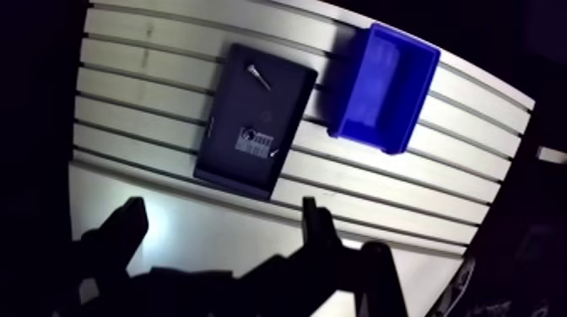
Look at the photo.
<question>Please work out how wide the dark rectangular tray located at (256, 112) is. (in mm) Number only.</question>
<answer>126</answer>
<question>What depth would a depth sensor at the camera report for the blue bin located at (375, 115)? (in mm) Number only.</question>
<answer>477</answer>
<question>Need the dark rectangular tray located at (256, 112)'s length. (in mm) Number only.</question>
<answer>207</answer>
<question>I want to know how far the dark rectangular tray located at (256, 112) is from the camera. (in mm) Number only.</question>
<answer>471</answer>
